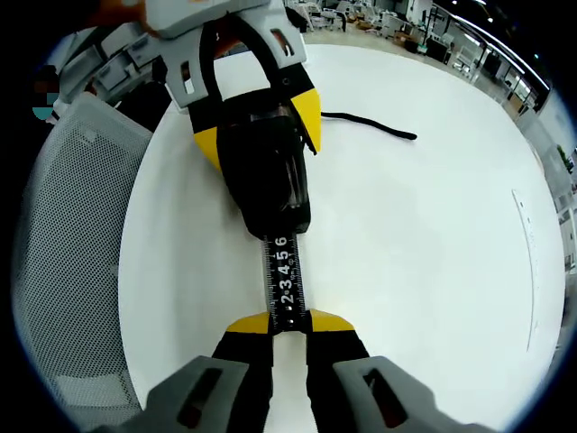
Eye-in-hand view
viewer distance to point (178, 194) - 0.165 m
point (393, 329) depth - 0.114 m
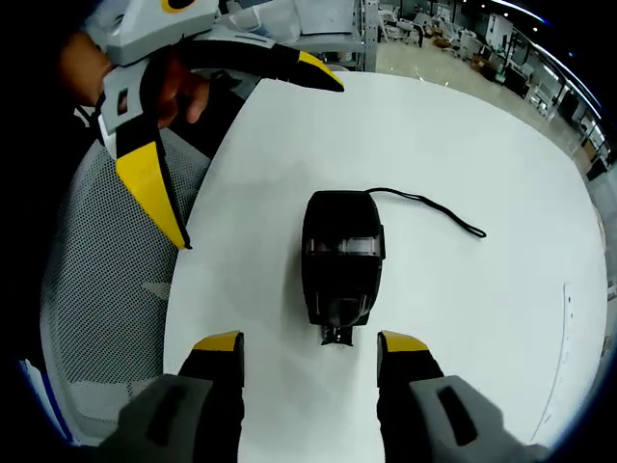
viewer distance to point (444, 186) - 0.198 m
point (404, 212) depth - 0.192 m
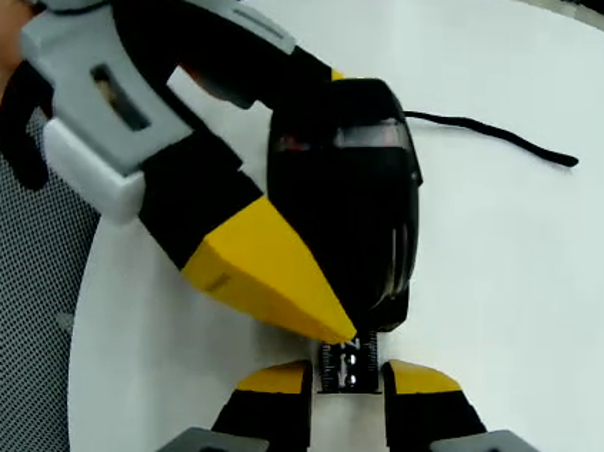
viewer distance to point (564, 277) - 0.120 m
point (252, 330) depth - 0.141 m
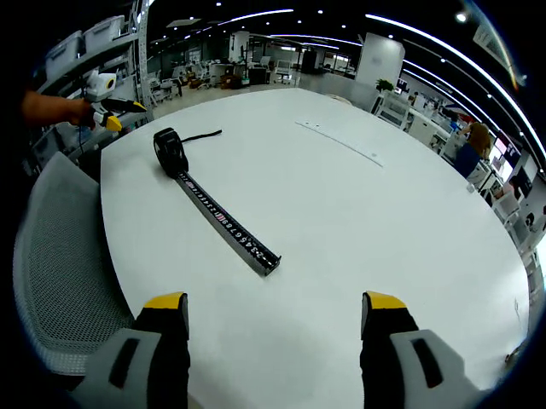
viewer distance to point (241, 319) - 0.171 m
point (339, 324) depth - 0.173 m
